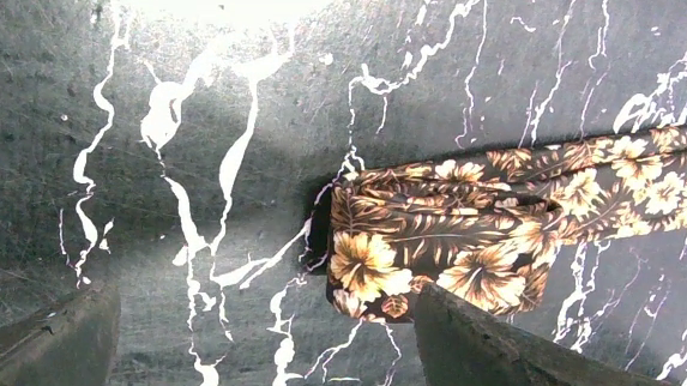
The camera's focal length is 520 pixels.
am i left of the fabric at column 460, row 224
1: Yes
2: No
1: Yes
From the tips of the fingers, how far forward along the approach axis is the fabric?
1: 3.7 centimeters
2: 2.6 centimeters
2: 2.6 centimeters
